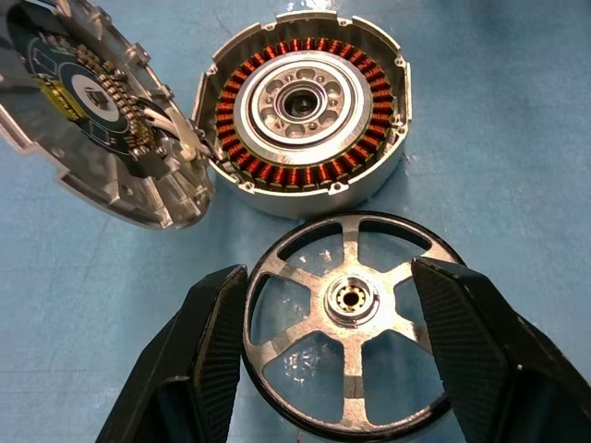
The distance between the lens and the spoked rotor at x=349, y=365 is 119 mm.
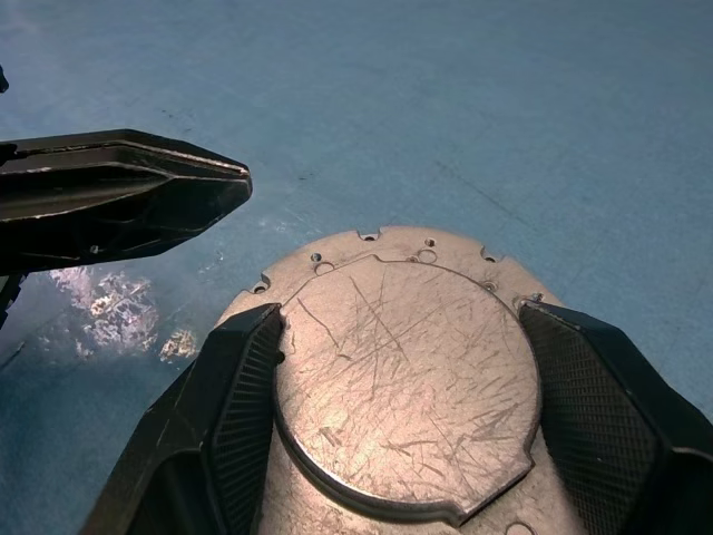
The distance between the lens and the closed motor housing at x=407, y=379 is 88 mm.
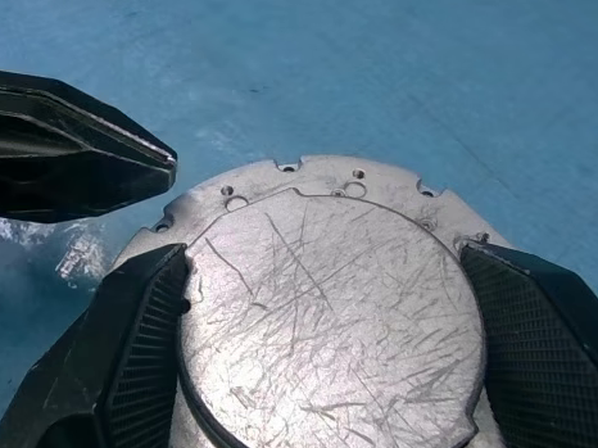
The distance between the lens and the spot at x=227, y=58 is 202 mm.
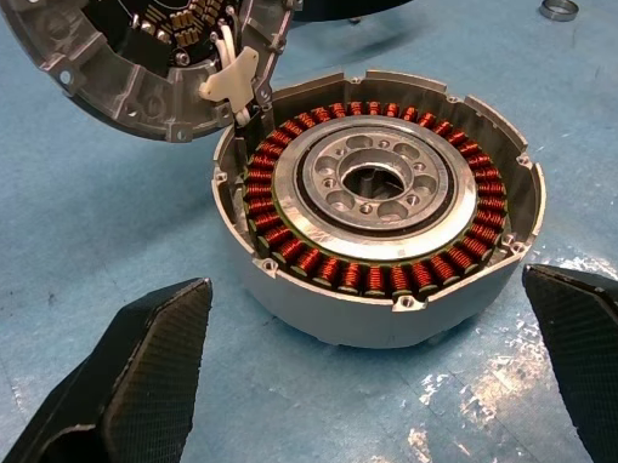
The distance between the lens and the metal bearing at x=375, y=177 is 151 mm.
